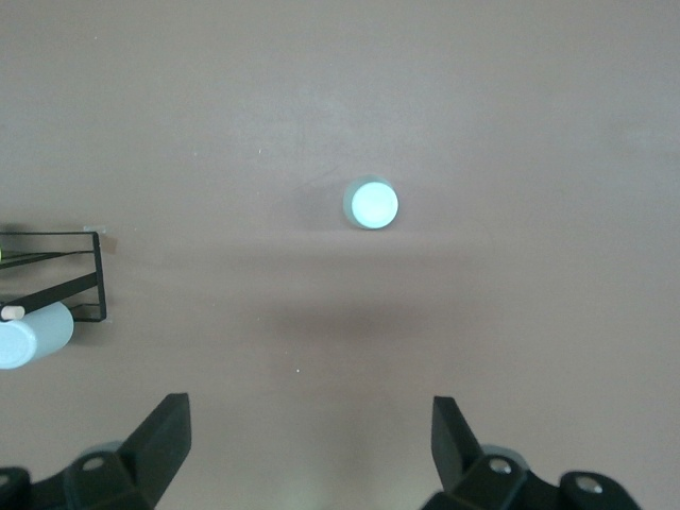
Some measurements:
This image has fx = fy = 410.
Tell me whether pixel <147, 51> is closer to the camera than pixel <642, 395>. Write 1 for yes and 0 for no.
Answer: 1
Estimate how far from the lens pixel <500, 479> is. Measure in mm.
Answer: 99
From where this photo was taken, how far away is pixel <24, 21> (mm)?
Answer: 531
